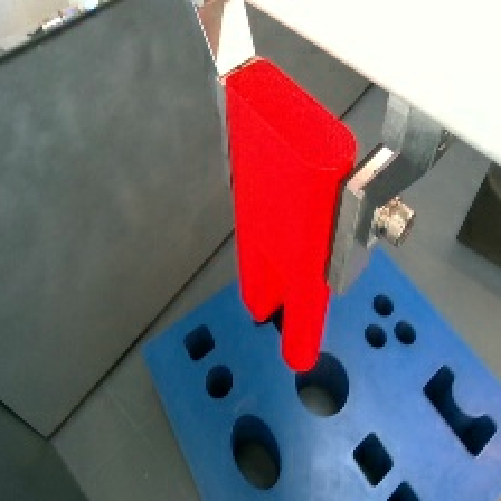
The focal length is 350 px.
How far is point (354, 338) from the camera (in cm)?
29.9
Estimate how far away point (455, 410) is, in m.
0.277
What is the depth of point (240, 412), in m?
0.269
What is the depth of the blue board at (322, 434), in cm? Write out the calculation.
Actual span ≈ 23.8 cm
Edges: (197, 487), (484, 366)
Apparent span = √((484 - 197)² + (487 - 366)²) = 311 px
Depth = focal length × actual span / apparent span = 350 × 23.8 / 311 = 26.8 cm
